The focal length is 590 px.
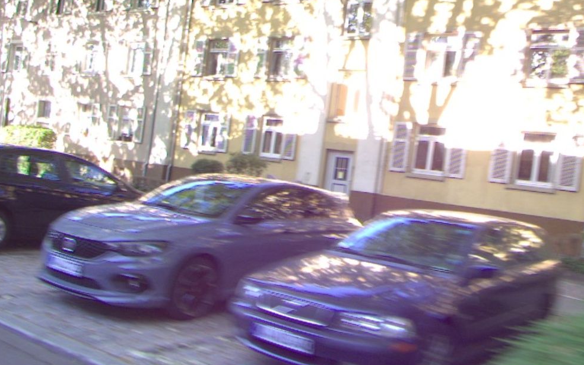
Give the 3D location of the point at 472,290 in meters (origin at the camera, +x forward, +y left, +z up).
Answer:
(4.78, -1.52, -0.88)

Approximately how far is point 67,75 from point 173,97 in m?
8.09

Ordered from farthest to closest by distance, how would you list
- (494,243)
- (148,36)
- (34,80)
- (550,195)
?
(34,80) → (148,36) → (550,195) → (494,243)

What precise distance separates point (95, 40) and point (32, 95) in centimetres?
561

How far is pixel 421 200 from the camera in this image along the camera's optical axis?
18.5m

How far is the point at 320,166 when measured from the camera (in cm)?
2104

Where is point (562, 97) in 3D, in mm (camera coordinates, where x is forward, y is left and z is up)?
(16000, -7774, 2377)

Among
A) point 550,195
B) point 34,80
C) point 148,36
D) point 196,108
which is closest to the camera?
point 550,195

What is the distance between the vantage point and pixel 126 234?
229 inches

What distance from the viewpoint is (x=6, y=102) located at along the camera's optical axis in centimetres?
3432

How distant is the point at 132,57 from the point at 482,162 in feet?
58.5

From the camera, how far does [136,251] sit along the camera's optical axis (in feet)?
19.1

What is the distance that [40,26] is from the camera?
3292cm

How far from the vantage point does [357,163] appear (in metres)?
20.0

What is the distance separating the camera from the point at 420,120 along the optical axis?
61.7 ft

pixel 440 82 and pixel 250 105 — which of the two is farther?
pixel 250 105

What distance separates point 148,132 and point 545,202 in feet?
57.4

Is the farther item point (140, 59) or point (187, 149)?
point (140, 59)

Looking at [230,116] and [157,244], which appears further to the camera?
[230,116]

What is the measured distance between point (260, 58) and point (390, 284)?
64.8 ft

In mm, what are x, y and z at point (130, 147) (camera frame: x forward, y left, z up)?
(27539, 7137, 1493)

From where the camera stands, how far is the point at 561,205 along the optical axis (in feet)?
51.8

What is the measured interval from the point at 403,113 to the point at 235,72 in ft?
26.0
